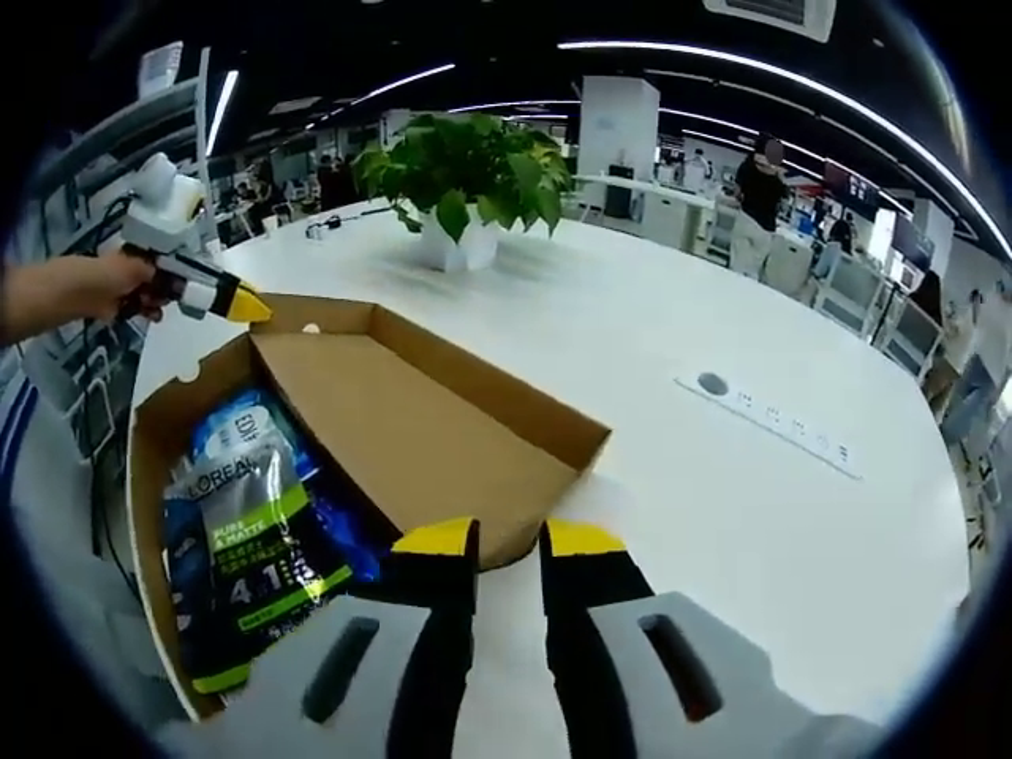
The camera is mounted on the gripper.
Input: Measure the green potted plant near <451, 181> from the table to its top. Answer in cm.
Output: Its top is 25.8 cm up.
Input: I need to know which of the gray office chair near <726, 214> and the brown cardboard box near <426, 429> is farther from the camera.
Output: The gray office chair, it's more distant.
